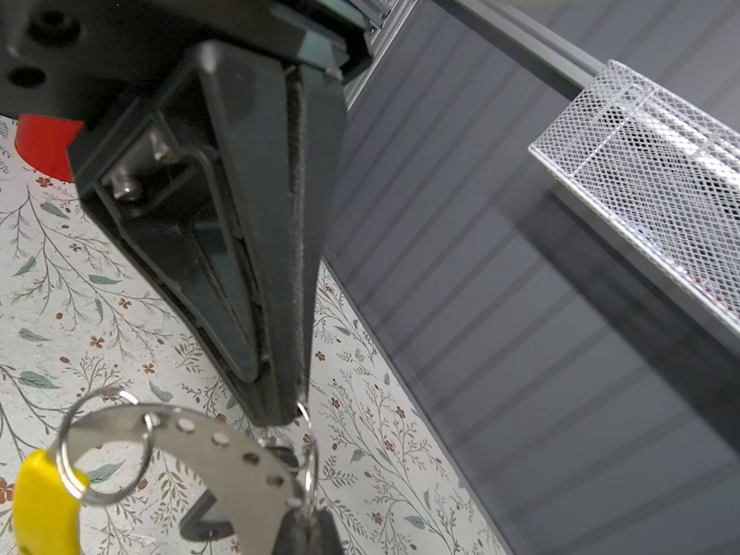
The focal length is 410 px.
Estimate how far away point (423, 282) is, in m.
0.70
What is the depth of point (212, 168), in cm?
8.9
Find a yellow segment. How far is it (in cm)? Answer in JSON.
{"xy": [59, 549], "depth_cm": 11.6}
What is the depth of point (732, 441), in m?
0.43
